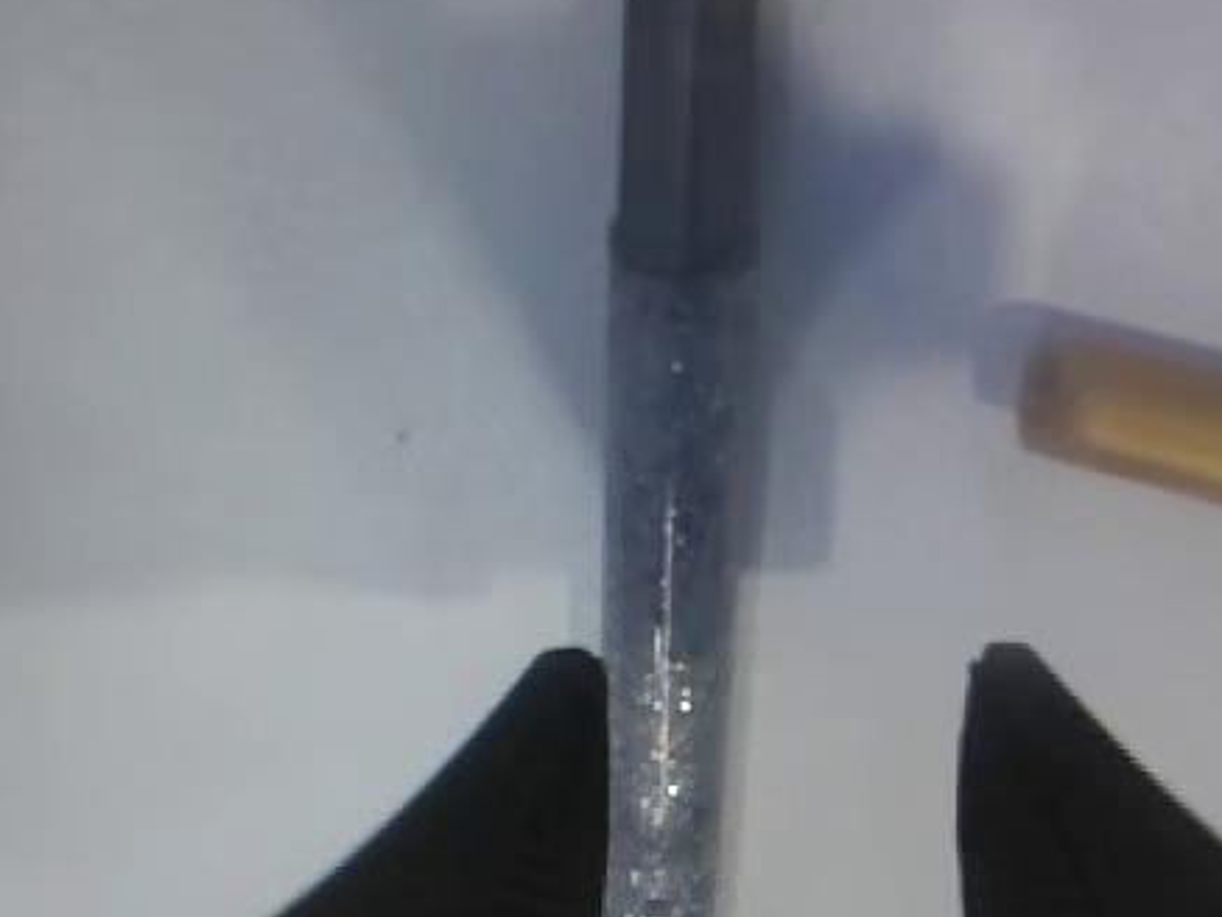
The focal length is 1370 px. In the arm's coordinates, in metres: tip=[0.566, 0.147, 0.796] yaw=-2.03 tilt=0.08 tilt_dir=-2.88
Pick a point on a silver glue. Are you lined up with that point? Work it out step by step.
Silver glue: at (672, 599)
Going straight down, the gripper lands at: (769, 558)
Gap right in the image ≈ -0.010 m
Gap up in the image ≈ 0.000 m
Image right, in the arm's axes = (cos(yaw), sin(yaw)) = (cos(-2.03), sin(-2.03)) = (-0.443, -0.896)
Image up, in the arm's axes = (-sin(yaw), cos(yaw)) = (0.896, -0.443)
Move = gap right · image right + gap up · image up = -0.010 · (-0.443, -0.896) + 0.000 · (0.896, -0.443) = (0.004, 0.009) m
Target = tip + move = (0.566, 0.147) + (0.004, 0.009) = (0.570, 0.156) m
Distance to move = √(0.004² + 0.009²) = 0.010 m
Lined up (within 0.02 m)? 0.010 < 0.02, so yes
